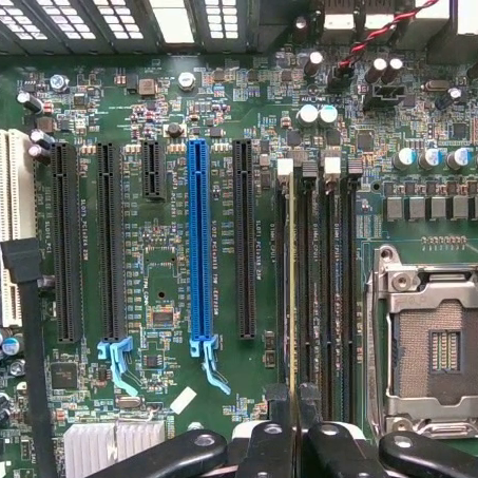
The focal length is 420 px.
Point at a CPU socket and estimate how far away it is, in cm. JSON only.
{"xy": [444, 322], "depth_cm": 20.0}
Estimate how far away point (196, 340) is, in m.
0.189
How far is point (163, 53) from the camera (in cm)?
19.4
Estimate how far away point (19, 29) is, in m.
0.169
